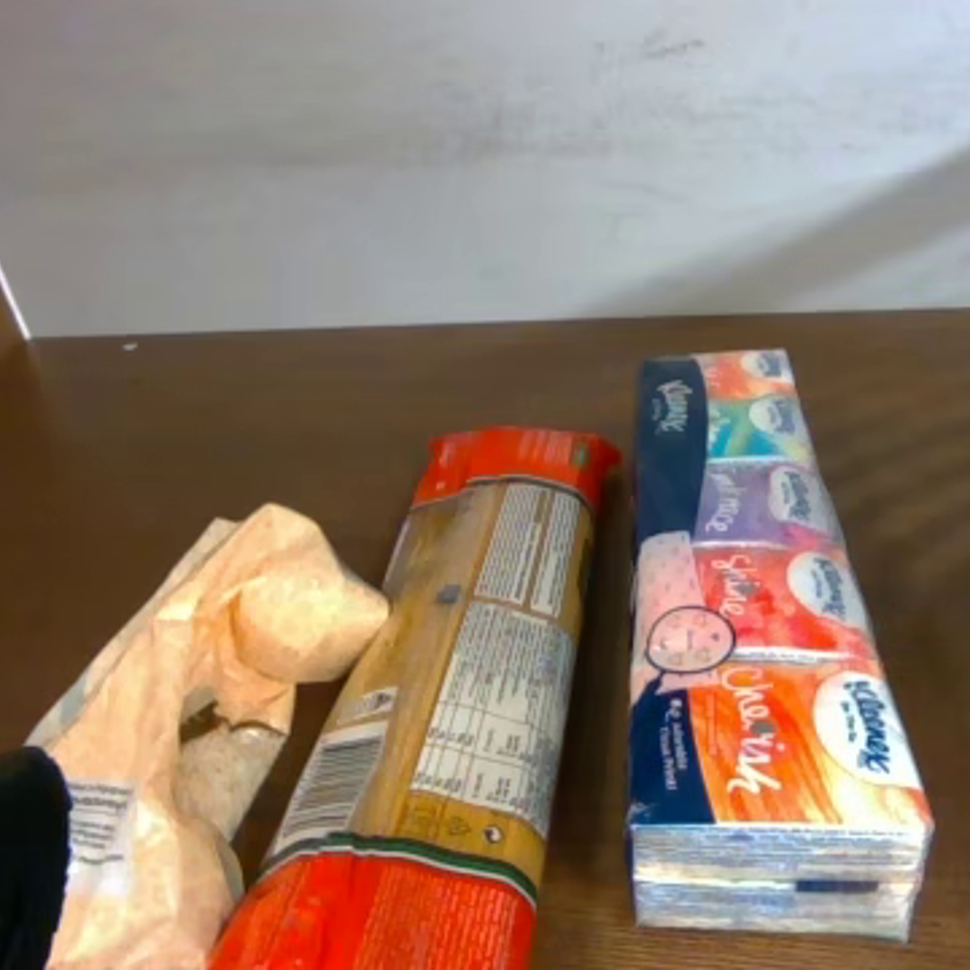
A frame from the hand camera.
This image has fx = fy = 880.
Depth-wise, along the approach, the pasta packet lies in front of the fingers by 16.1 centimetres.
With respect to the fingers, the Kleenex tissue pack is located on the right.
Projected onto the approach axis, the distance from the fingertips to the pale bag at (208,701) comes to 17.3 centimetres.
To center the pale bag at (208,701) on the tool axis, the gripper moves 12.4 centimetres to the left and 13.2 centimetres down.
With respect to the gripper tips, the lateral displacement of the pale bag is 12.4 centimetres to the left.
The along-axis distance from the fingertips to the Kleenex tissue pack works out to 14.0 centimetres.
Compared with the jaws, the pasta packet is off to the left.
